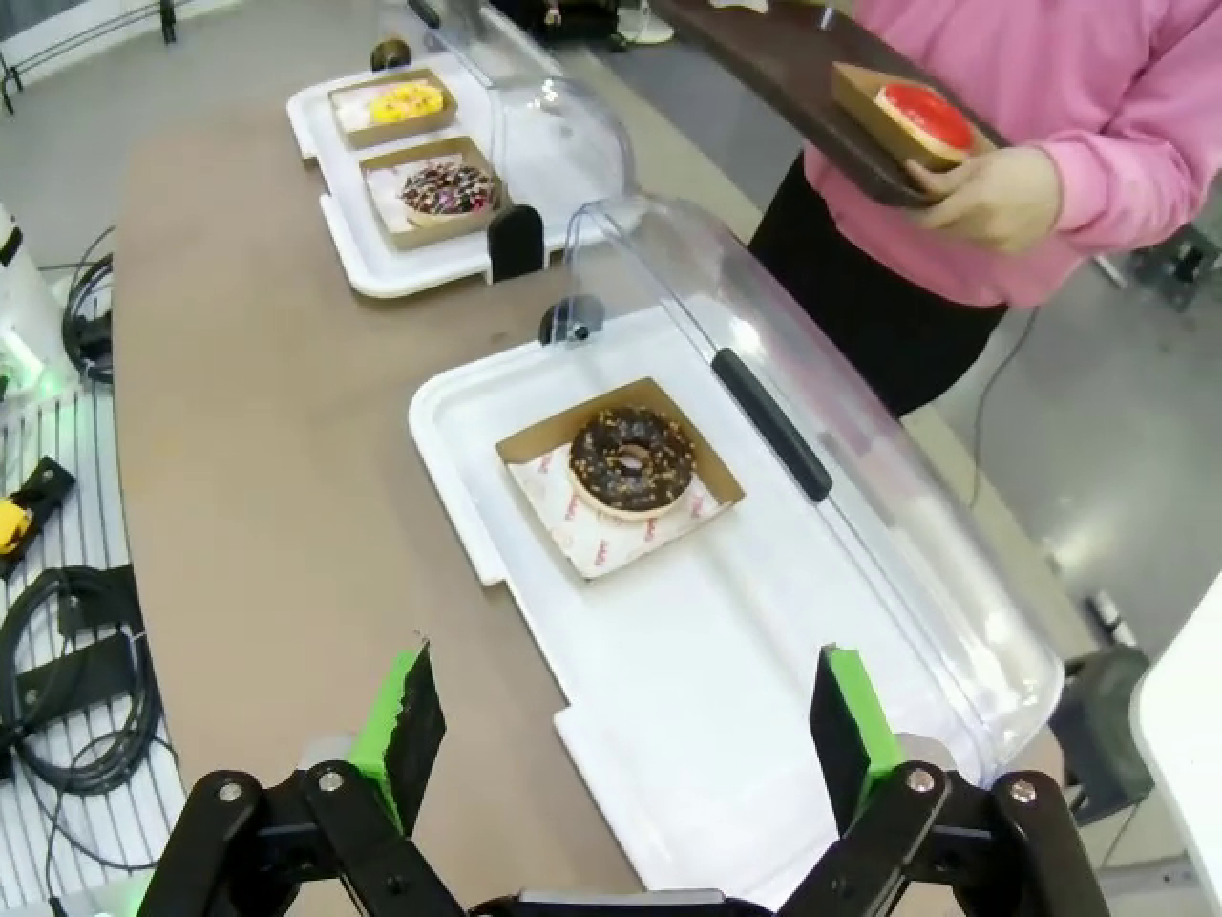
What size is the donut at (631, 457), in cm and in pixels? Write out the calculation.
Real size ≈ 9.3 cm
Opposite edges: (569, 463), (694, 463)
Size in the image = 694 - 569 = 125 px
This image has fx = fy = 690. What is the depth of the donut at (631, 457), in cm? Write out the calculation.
Depth = focal length * real size / size in the image = 690 * 9.3 / 125 = 51.3 cm
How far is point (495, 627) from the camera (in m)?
0.47
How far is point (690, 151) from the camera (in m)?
2.38
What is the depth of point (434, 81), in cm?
78.5
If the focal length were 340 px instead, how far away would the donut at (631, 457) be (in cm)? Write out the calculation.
Depth = focal length * real size / size in the image = 340 * 9.3 / 125 = 25.3 cm
